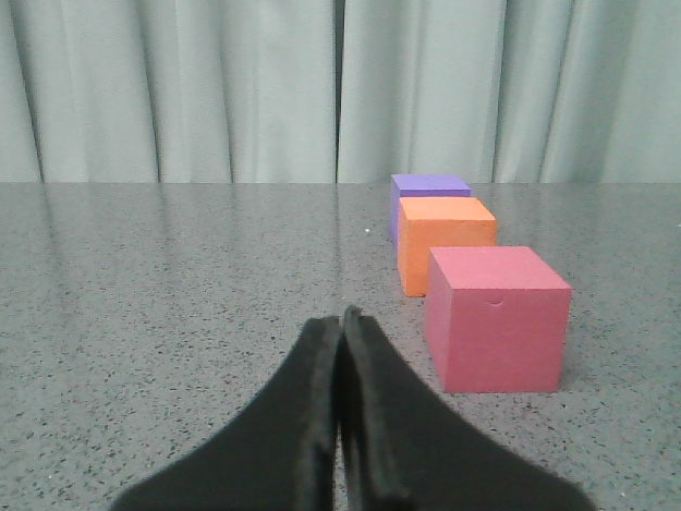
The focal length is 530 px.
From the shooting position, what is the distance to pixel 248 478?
0.063m

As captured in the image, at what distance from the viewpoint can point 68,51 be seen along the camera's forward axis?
0.655 m

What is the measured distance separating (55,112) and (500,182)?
23.61 inches

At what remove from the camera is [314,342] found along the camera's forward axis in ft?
0.344

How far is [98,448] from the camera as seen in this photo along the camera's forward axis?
24.8cm

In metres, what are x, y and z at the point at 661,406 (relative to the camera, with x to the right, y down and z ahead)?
(0.161, 0.075, 0.273)

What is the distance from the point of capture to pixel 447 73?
0.674m

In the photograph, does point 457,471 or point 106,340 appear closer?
point 457,471

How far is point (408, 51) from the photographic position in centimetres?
67.9

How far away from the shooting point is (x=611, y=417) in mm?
266

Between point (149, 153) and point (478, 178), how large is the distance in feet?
1.452

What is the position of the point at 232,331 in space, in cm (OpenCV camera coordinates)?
(-6.9, 4.9, 34.5)

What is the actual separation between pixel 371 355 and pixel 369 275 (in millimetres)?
334

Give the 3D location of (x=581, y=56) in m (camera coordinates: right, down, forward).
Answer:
(0.302, -0.250, 0.664)

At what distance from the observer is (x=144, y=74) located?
676 mm

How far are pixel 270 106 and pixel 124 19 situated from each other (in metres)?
0.201

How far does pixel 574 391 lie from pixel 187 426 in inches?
7.77

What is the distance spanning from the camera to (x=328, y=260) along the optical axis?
45.9 cm

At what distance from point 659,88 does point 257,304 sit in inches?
24.56

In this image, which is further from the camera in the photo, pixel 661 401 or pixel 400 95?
pixel 400 95

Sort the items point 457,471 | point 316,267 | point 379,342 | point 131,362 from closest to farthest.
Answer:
1. point 457,471
2. point 379,342
3. point 131,362
4. point 316,267

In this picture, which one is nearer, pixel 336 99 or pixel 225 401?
pixel 225 401

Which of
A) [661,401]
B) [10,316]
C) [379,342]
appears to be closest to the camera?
[379,342]
